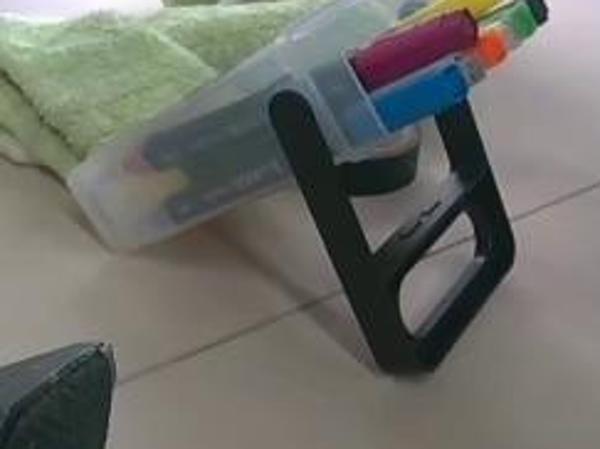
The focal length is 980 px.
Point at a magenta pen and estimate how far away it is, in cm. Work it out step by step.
Location: (391, 57)
Endpoints: (355, 74), (475, 21)
Apparent span = sqrt((475 - 355)**2 + (74 - 21)**2) = 131 px
Actual span ~ 3.3 cm
Depth = focal length * actual span / apparent span = 980 * 3.3 / 131 = 24.7 cm
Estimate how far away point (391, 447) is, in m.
0.255
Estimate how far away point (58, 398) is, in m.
0.082
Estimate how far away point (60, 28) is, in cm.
38.5
